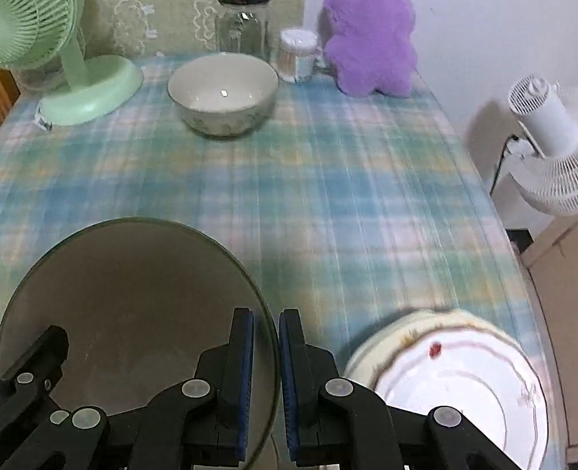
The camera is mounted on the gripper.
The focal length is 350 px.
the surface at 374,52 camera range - 43 cm
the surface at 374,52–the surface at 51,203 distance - 46 cm
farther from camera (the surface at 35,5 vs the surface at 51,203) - the surface at 51,203
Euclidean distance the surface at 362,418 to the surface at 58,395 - 14 cm
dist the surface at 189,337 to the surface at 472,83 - 74 cm
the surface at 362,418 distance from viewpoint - 7 cm
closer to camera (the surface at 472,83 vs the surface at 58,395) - the surface at 58,395
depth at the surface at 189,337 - 16 cm
